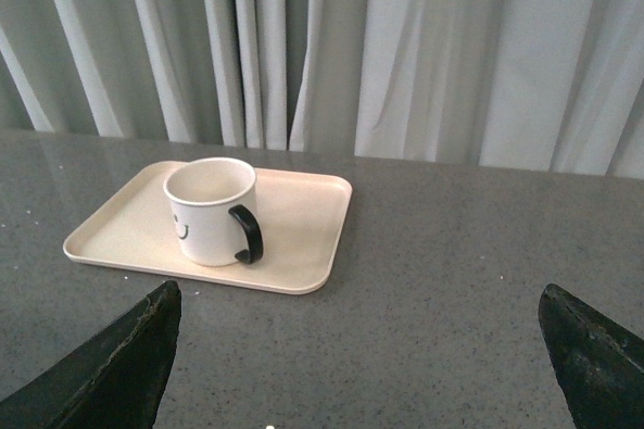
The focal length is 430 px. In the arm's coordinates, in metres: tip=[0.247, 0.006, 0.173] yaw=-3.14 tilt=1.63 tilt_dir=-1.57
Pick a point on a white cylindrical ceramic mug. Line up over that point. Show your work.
White cylindrical ceramic mug: at (210, 192)
Going straight down, the gripper lands: below the image
Error right in the image ≈ -0.145 m
Error up in the image ≈ 0.369 m
Image right, in the arm's axes = (cos(yaw), sin(yaw)) = (cos(-3.14), sin(-3.14)) = (-1.000, -0.002)
Image up, in the arm's axes = (-sin(yaw), cos(yaw)) = (0.002, -1.000)
Move = error right × image right + error up × image up = -0.145 × (-1.000, -0.002) + 0.369 × (0.002, -1.000) = (0.146, -0.369) m
Goal = tip + move = (0.247, 0.006) + (0.146, -0.369) = (0.393, -0.363) m
Distance to move = √(0.146² + (-0.369)²) = 0.397 m
Lined up to begin with (within 0.02 m)? 0.397 ≥ 0.02, so no
